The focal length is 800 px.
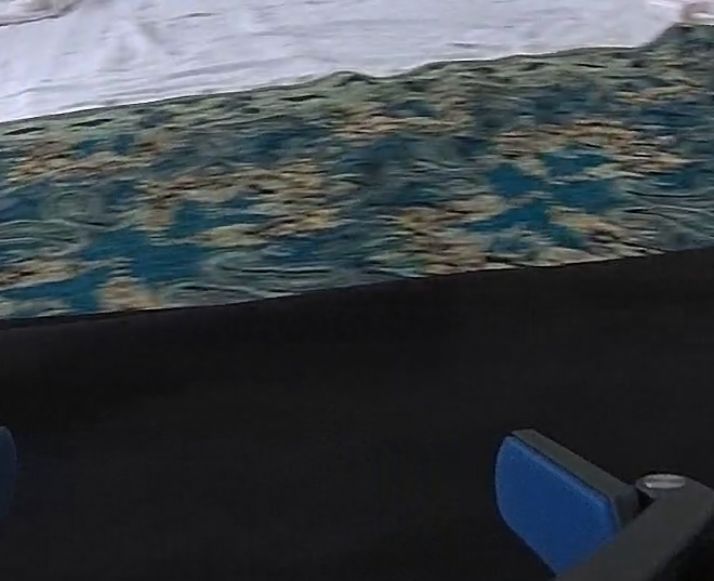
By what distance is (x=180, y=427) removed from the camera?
0.257 meters

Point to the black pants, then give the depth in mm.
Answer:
(378, 392), 270 mm

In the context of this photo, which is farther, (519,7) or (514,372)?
(519,7)

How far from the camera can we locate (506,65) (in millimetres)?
683

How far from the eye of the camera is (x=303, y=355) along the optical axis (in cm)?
29.3

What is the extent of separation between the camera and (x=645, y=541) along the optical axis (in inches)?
3.11

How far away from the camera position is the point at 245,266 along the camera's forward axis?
1.227 ft

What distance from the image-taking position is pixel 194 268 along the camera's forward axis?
37.1 centimetres

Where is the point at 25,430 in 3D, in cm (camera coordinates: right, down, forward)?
(-11.1, 4.9, 25.5)

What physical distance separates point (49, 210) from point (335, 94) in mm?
264

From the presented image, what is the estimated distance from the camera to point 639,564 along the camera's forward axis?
0.075 m

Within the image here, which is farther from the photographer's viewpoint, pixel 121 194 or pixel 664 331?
pixel 121 194

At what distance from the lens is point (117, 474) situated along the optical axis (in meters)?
0.236

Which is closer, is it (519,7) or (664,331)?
(664,331)

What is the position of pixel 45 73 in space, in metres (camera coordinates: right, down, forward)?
(-0.334, -0.234, 0.806)

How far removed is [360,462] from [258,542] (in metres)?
0.043

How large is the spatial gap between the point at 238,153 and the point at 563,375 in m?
0.313

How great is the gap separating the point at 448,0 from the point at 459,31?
209mm

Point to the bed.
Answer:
(269, 186)
